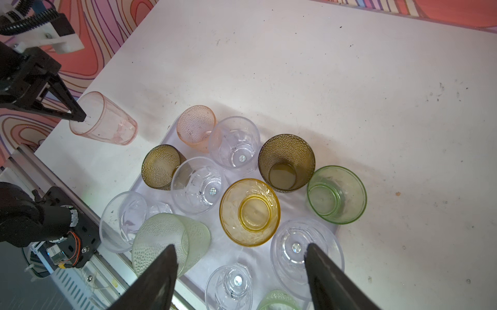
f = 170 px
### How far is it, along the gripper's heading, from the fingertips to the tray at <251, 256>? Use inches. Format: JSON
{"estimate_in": 5.2}

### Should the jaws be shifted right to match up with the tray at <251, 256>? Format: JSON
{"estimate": true}

